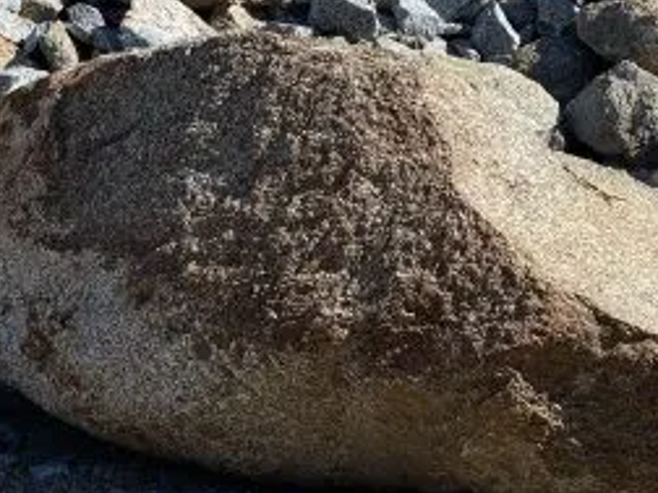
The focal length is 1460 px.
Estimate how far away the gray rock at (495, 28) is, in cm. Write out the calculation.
Opposite edges: (480, 9), (512, 57)
Actual size ≈ 27.1 cm
Apparent size = √((512 - 480)² + (57 - 9)²) = 58 px
Depth = focal length × actual size / apparent size = 1460 × 27.1 / 58 = 682.2 cm
